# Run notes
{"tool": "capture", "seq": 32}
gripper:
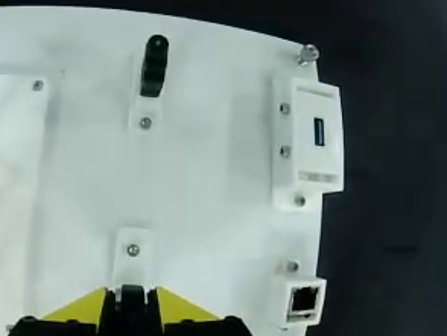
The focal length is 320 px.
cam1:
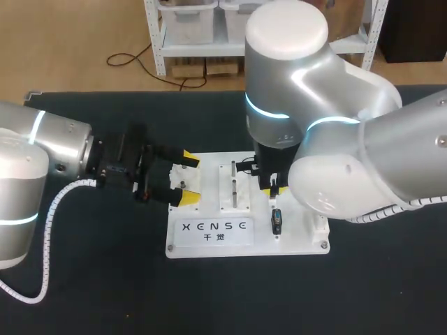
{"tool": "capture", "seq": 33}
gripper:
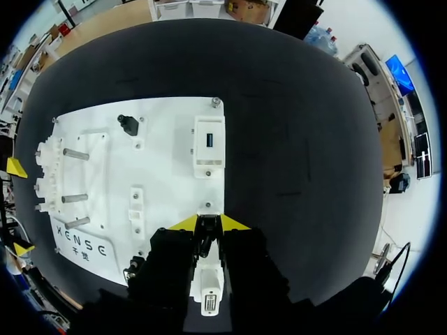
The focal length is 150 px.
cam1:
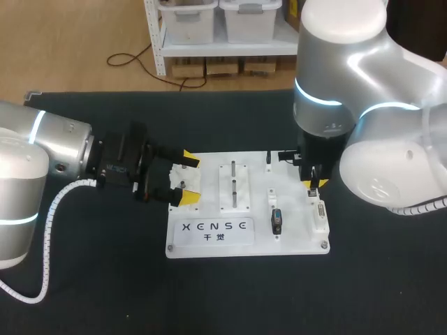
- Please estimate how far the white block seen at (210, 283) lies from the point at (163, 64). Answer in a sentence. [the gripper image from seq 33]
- The 3D distance between the white block seen at (210, 283) and the point at (163, 64) comes to 0.261 metres.
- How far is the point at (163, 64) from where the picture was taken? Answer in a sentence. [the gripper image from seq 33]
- The point at (163, 64) has a depth from the camera of 0.166 metres.
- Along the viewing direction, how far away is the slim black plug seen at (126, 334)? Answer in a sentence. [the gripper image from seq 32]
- The z-distance from the camera to the slim black plug seen at (126, 334) is 0.089 metres.
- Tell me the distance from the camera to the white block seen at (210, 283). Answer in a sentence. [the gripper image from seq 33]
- The white block seen at (210, 283) sits 0.093 metres from the camera.
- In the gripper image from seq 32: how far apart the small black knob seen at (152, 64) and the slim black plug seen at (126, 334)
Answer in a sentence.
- The estimated distance from the slim black plug seen at (126, 334) to the small black knob seen at (152, 64) is 0.090 metres.
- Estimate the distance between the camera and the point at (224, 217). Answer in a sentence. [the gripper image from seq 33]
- From where the picture was taken, the point at (224, 217) is about 0.097 metres away.
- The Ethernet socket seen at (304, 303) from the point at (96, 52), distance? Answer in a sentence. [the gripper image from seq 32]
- The direct distance between the Ethernet socket seen at (304, 303) and the point at (96, 52) works out to 0.149 metres.
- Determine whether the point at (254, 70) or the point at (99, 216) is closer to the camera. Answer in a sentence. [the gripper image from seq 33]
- Comparing the point at (254, 70) with the point at (99, 216), the nearer to the camera is the point at (99, 216).
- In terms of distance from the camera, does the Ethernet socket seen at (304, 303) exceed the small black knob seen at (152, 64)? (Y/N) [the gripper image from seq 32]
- Y
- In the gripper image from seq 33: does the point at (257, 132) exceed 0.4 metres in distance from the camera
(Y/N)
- N
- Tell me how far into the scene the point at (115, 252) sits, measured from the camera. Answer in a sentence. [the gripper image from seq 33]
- From where the picture was taken, the point at (115, 252) is about 0.127 metres away.
